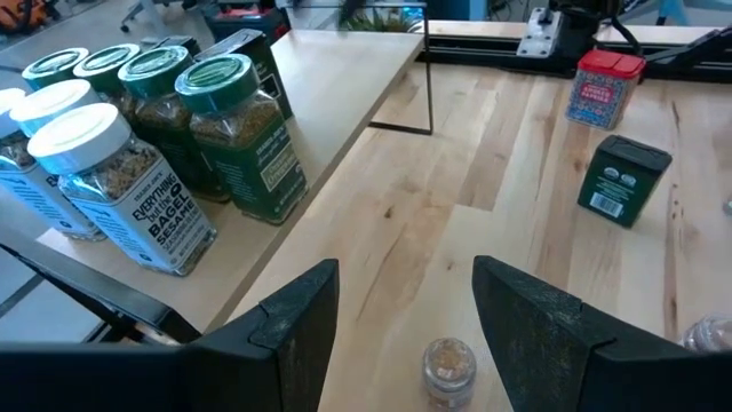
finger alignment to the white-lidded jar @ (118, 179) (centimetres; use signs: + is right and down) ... -14.1, -0.5
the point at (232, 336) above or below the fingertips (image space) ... below
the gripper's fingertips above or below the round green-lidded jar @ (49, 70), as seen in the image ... below
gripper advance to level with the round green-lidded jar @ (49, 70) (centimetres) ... 16.4
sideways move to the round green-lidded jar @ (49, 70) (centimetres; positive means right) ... -22.3
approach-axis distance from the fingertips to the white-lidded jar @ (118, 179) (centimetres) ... 8.9
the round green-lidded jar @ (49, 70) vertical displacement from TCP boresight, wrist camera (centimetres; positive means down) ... -5.9
